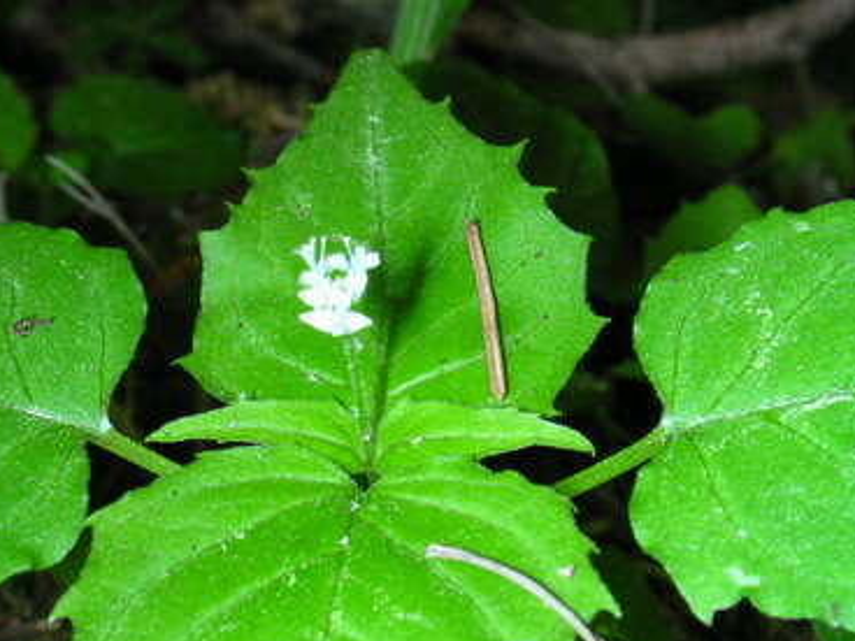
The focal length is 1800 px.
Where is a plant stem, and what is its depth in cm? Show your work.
Pixel: (614, 465)
Edges: (558, 491), (665, 437)
Size in the image = √((665 - 558)² + (491 - 437)²) = 120 px
True size ≈ 1.1 cm
Depth = focal length · true size / size in the image = 1800 · 1.1 / 120 = 16.5 cm
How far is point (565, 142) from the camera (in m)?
0.226
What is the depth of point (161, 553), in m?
0.154
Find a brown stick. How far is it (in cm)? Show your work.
Pixel: (486, 312)
Edges: (472, 221), (500, 398)
Size in the image = √((500 - 472)² + (398 - 221)²) = 179 px
True size ≈ 1.7 cm
Depth = focal length · true size / size in the image = 1800 · 1.7 / 179 = 17.1 cm
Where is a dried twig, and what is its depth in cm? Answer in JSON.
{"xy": [535, 591], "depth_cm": 14.8}
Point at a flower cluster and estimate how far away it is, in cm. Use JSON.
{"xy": [335, 284], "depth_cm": 16.2}
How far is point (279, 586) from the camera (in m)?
0.151
